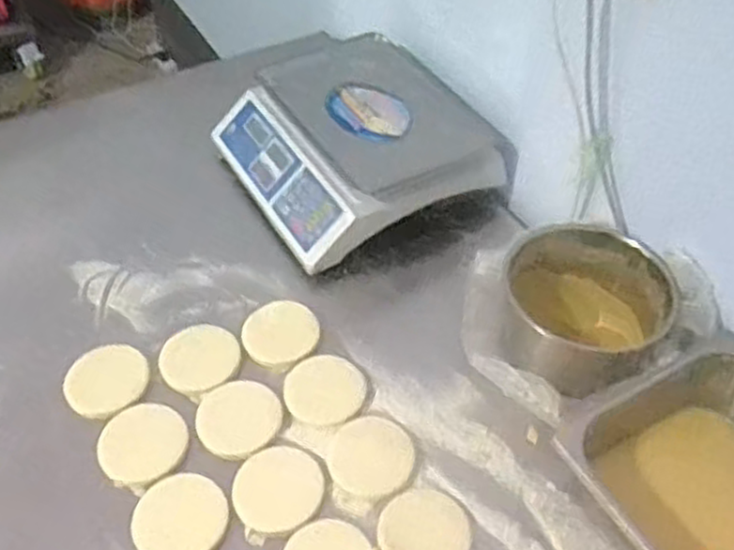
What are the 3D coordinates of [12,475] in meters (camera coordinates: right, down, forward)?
(-0.386, 0.218, 0.808)

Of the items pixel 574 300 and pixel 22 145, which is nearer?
pixel 574 300

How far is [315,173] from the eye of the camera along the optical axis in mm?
1033

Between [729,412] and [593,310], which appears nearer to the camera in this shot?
[729,412]

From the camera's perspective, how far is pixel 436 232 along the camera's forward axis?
107.9 cm

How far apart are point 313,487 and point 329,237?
33.6 centimetres

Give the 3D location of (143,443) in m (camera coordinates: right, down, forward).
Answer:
(-0.253, 0.190, 0.840)

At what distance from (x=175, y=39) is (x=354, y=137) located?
1972 mm

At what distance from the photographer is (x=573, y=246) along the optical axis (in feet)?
3.17

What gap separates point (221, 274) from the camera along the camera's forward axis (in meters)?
1.02

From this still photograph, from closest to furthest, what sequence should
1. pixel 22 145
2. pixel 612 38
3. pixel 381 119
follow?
pixel 612 38 → pixel 381 119 → pixel 22 145

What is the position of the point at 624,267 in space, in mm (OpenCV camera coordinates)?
(321, -10, 925)

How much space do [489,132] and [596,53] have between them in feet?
0.77

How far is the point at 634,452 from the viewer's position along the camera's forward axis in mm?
852

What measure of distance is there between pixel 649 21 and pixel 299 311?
540 millimetres

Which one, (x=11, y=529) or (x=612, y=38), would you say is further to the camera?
(x=612, y=38)

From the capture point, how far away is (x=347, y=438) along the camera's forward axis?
85.2 cm

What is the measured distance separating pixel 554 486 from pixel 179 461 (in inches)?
16.38

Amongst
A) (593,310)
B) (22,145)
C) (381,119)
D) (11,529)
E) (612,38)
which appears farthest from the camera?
(22,145)

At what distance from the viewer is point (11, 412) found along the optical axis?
868 mm

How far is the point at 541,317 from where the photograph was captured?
1.01 metres

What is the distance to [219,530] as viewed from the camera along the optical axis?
30.50 inches

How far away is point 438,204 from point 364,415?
349 millimetres
